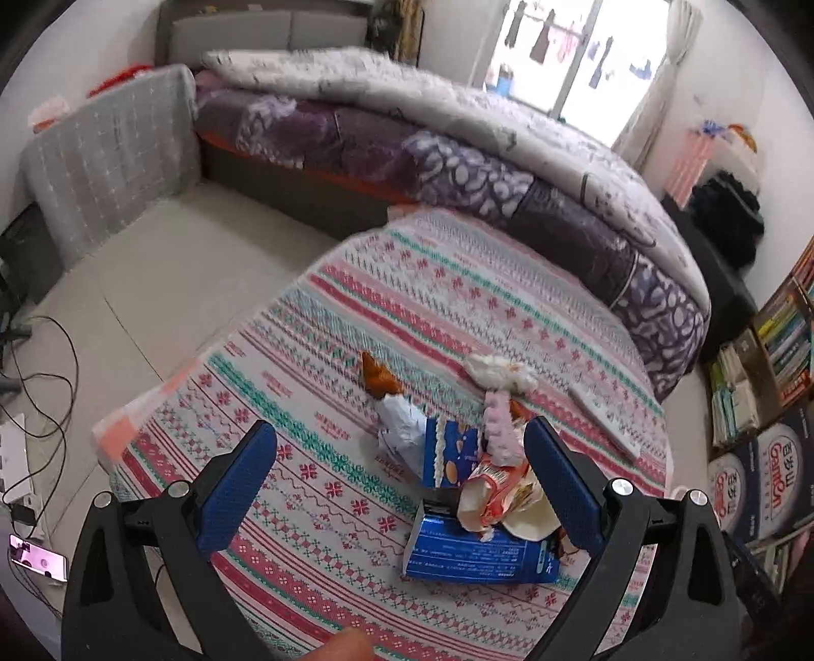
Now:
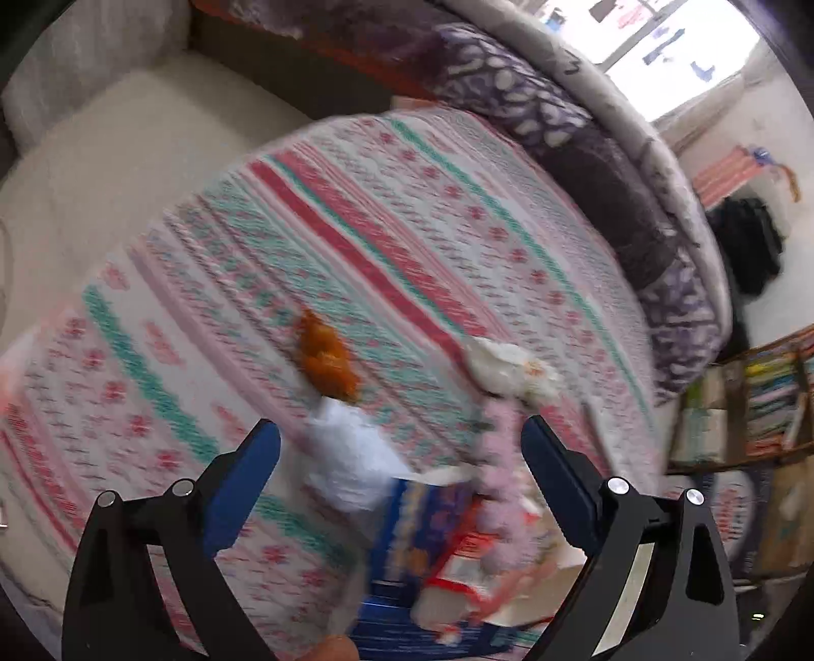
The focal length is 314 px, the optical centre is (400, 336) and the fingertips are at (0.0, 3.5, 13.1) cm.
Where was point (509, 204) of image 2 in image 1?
[480, 270]
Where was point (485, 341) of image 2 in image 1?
[475, 356]
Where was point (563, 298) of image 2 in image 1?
[533, 322]
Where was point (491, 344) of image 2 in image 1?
[479, 357]
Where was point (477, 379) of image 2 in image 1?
[476, 381]
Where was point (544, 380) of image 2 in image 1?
[524, 373]
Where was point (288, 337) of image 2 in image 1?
[354, 372]
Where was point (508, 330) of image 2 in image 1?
[494, 351]
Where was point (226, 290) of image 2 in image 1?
[311, 350]
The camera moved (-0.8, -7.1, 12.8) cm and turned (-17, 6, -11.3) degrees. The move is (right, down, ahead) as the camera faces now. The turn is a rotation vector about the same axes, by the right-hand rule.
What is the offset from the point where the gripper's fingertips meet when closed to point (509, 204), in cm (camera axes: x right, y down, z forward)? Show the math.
In image 1: (480, 270)
Lens distortion: too large to triangulate
Estimated depth ≈ 29.4 cm
Right of the camera ≈ 11.3 cm
Down from the camera ≈ -13.9 cm
Offset = (right, down, depth) − fingertips = (11.3, -13.9, 29.4) − (0.0, 3.5, 13.1) = (11.3, -17.4, 16.3) cm
Would closing now pinch that exact spot? no
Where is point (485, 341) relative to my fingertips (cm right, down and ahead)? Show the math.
In image 1: (475, 356)
Lens distortion: small
With the camera's turn undone = (475, 356) rotated by (17, -6, 11.3) degrees = (446, 274)
Shift in y = 274 − 341 = -67 px
Pixels from centre = 274 − 336 = -62 px
Depth = (focal length × move down − pixels from centre × move ahead) / shift = (314 × (-7.1) − (-62) × 12.8) / (-67) = (-2229.4 − (-793.6)) / (-67) = -1435.8 / (-67) = 21.4 cm
Right of the camera = (x − centre x) × depth / focal length = (485 − 400) × 21.4 / 314 = 5.8 cm
Down from the camera = (y − centre y) × depth / focal length = (341 − 336) × 21.4 / 314 = 0.3 cm
Offset = (right, down, depth) − fingertips = (5.8, 0.3, 21.4) − (0.0, 3.5, 13.1) = (5.8, -3.2, 8.3) cm
Would closing now pinch that exact spot? no
